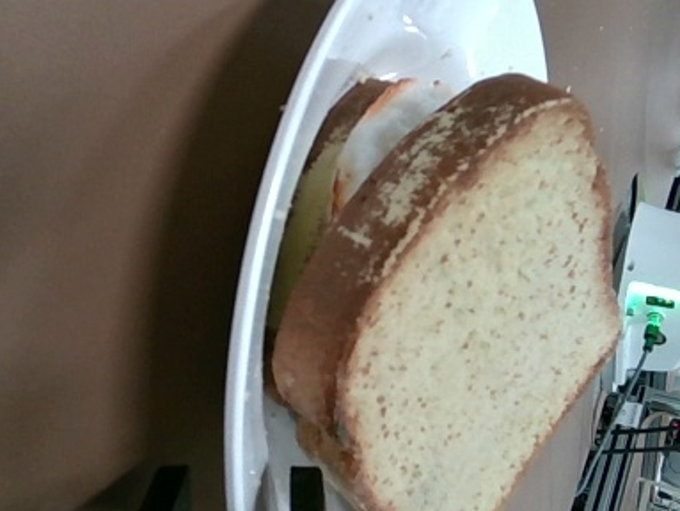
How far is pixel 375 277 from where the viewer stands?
13.4 cm

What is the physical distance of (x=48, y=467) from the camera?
0.129 metres

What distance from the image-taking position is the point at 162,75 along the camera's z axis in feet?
0.462

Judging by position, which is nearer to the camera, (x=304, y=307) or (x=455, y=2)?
(x=304, y=307)

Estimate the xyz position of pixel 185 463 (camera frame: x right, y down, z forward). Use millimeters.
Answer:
(-37, 50, 164)

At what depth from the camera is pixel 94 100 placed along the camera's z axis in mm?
127

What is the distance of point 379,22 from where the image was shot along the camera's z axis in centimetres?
16.6

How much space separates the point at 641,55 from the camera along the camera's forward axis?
29.62 inches

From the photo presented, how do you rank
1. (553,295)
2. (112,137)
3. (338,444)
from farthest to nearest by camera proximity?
(553,295) > (338,444) > (112,137)

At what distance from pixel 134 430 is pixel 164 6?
9.1 cm

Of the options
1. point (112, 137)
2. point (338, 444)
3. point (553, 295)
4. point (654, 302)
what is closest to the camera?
point (112, 137)

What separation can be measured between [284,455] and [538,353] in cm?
7.7

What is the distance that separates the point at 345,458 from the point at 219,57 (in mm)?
95

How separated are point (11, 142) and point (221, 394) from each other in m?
0.085

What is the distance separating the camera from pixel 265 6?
0.168m

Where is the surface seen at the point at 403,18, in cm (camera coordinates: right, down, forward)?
(1.6, -6.2, 18.2)

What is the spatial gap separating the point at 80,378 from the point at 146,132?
52 millimetres

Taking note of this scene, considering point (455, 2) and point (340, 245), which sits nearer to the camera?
point (340, 245)

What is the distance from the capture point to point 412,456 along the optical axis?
0.547ft

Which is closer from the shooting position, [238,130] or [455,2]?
[238,130]

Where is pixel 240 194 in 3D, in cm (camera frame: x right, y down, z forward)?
(-2.5, -1.5, 16.8)

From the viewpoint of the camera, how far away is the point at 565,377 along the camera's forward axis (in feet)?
0.719

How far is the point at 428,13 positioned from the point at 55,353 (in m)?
0.136
